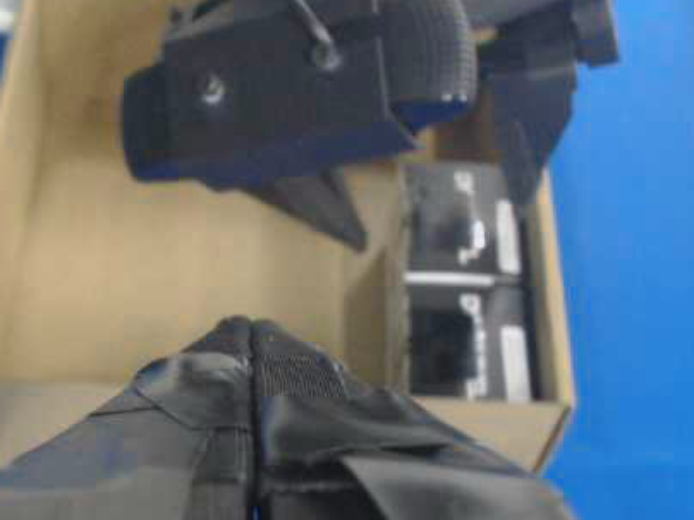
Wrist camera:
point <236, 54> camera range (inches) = 12
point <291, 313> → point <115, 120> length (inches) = 5
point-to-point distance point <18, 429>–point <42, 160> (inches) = 6
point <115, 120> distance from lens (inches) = 21
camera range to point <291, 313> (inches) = 19
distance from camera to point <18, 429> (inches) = 15
